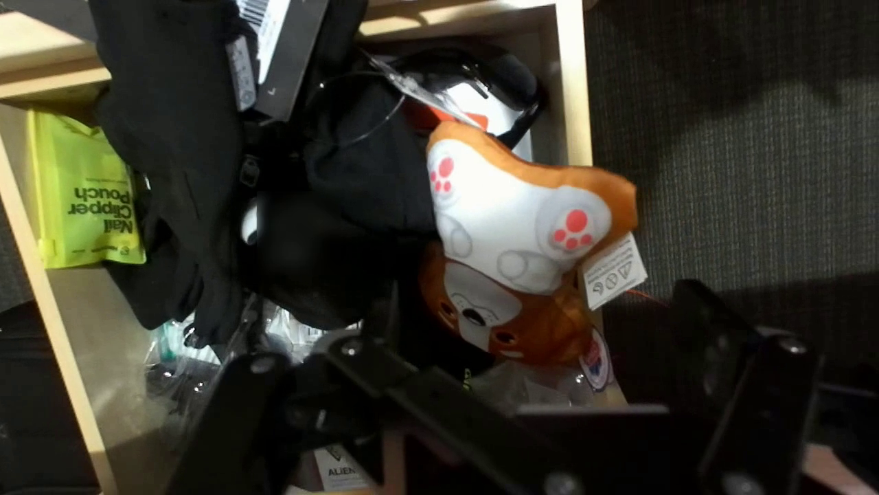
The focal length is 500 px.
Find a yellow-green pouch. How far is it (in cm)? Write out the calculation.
Location: (82, 193)
Opposite edges: (77, 119), (93, 265)
Apparent size = sqrt((93 - 77)^2 + (265 - 119)^2) = 147 px
Actual size: about 9.2 cm
Depth = focal length * actual size / apparent size = 500 * 9.2 / 147 = 31.3 cm
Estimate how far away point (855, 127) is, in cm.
82.8
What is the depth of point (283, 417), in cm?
9.9
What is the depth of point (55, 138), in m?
0.302
